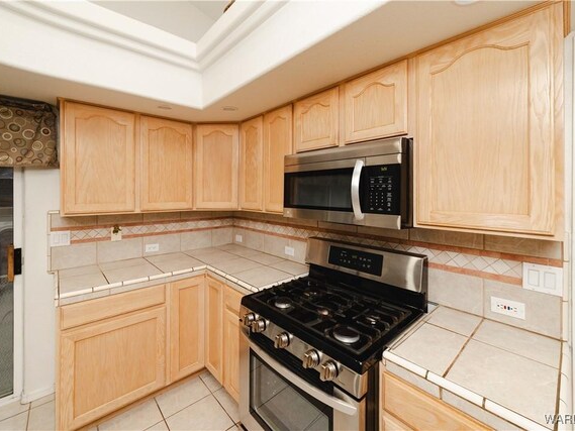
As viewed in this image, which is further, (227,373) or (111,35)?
(227,373)

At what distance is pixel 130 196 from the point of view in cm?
197

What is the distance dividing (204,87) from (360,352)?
1.87m

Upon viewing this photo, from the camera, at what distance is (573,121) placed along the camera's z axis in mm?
1120

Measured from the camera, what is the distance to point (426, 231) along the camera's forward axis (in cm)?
147

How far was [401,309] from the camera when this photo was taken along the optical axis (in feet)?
4.43

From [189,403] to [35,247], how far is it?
1556 mm

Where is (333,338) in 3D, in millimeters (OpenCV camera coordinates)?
(183, 493, 1081)

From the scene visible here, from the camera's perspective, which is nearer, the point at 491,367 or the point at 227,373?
the point at 491,367

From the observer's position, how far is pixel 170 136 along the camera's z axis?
7.12 feet

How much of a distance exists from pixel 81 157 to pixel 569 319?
2.70 m

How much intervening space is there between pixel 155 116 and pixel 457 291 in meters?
2.33

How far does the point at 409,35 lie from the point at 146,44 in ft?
4.71

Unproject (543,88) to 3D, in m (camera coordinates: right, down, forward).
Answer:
(0.86, -0.43, 0.94)

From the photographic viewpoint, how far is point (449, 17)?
101 centimetres

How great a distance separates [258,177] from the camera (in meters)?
2.14

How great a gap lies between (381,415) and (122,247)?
2137 millimetres

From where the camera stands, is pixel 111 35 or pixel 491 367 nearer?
pixel 491 367

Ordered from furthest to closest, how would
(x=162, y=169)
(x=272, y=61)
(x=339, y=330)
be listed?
(x=162, y=169) > (x=272, y=61) > (x=339, y=330)

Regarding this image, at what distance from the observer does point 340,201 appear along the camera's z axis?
1464 mm

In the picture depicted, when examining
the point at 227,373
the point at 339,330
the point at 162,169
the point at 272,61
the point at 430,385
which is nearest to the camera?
the point at 430,385

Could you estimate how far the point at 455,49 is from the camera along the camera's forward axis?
112cm

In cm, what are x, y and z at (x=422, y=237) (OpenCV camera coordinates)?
(73, 12, 149)
